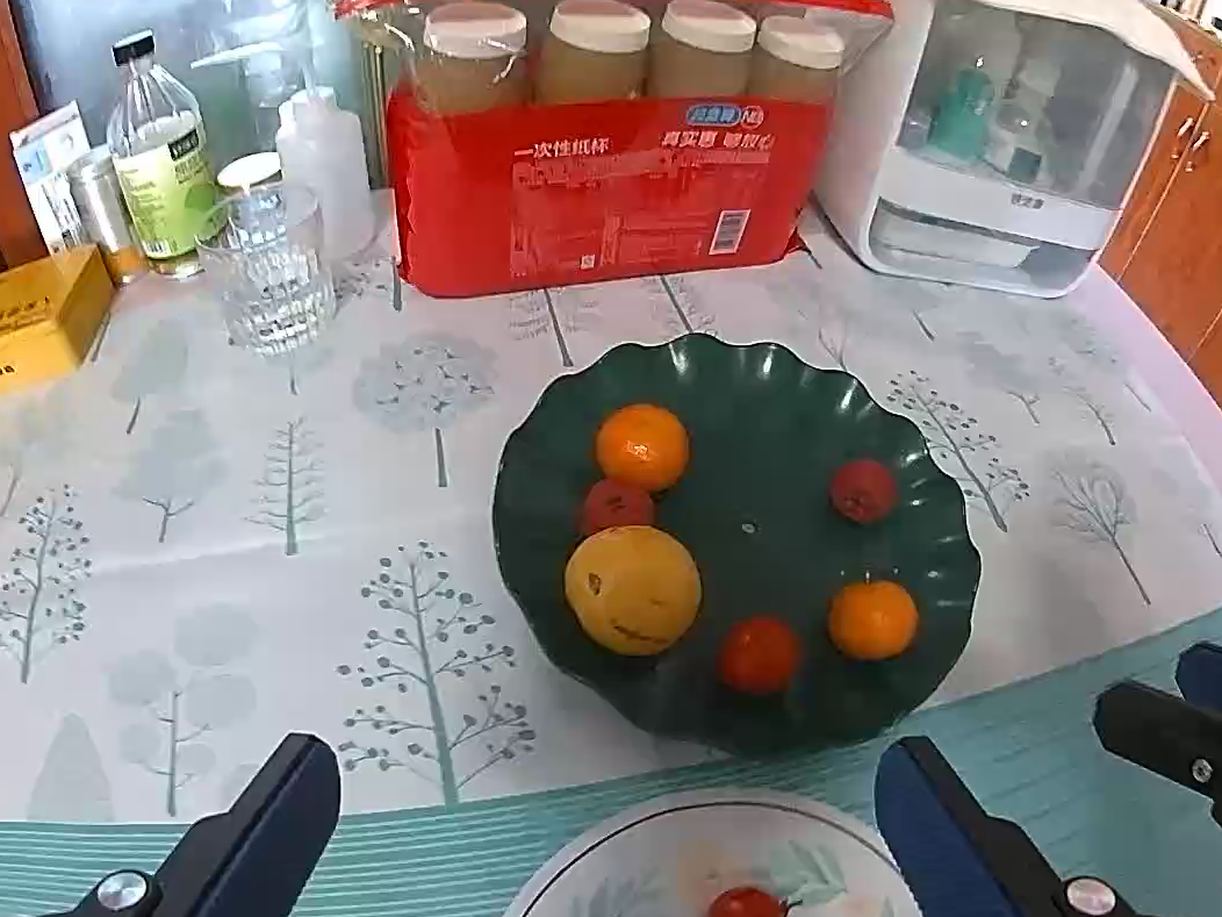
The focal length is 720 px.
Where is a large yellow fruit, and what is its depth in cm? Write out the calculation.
Position in the image: (633, 590)
Endpoints: (565, 590), (702, 590)
Size in pixels = 702 - 565 = 137 px
True size ≈ 5.6 cm
Distance = focal length × true size / size in pixels = 720 × 5.6 / 137 = 29.4 cm
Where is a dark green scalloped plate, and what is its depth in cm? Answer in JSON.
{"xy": [906, 449], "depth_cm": 36.8}
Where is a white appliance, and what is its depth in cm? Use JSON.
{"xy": [999, 100], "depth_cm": 37.7}
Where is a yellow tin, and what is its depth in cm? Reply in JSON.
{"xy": [6, 327], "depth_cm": 36.0}
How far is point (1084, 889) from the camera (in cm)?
6.5
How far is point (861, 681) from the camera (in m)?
0.301
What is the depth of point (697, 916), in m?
0.254
